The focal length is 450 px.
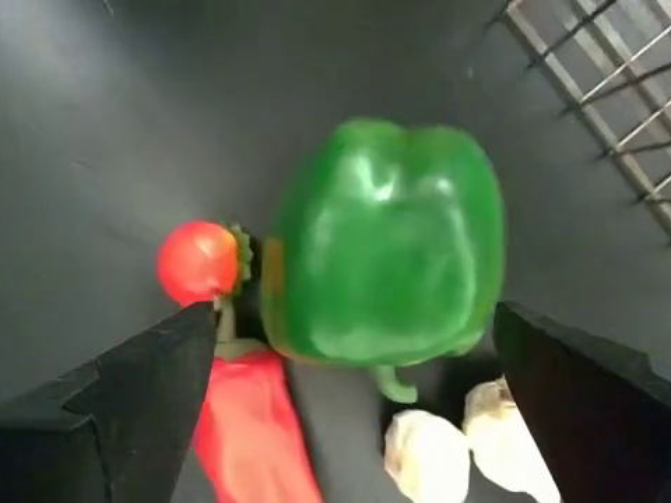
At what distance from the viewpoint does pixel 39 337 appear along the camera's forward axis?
18.1 cm

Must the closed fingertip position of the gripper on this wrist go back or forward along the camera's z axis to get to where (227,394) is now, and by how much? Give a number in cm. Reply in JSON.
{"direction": "forward", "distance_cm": 4.7}

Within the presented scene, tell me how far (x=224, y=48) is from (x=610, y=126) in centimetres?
16.9

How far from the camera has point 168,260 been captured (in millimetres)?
162

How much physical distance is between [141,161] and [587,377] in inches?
6.78

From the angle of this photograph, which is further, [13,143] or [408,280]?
[13,143]

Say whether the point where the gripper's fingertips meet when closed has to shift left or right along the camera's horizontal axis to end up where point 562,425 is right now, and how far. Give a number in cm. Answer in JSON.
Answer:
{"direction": "right", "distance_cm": 3.4}

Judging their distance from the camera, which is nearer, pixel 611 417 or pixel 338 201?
pixel 611 417

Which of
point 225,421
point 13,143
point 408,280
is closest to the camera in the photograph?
point 408,280

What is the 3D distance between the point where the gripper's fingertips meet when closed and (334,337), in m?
0.016

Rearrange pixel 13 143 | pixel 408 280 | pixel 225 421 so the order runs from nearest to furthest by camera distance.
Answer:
pixel 408 280 < pixel 225 421 < pixel 13 143

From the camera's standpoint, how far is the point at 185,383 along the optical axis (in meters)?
0.087

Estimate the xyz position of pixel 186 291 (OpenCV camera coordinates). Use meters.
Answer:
(-0.053, 0.014, 0.162)

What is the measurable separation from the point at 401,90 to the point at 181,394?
6.09 inches

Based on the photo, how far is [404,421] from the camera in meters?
0.177

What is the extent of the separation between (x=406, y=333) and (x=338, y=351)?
0.74 inches

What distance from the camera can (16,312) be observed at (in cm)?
18.1

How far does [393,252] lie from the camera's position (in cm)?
12.0

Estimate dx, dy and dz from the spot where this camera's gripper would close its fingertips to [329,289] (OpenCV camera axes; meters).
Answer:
(-0.009, -0.008, 0.012)

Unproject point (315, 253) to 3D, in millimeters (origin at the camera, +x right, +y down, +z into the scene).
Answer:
(-5, 1, 121)

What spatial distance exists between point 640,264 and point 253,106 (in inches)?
7.10

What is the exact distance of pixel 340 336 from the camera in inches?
4.82

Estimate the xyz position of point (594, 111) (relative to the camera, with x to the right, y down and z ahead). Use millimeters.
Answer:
(112, -61, 199)

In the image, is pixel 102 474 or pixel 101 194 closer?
pixel 102 474

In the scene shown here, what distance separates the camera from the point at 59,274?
0.597 feet

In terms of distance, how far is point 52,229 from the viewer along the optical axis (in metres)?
0.182

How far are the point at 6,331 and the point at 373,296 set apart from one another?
15.7 cm
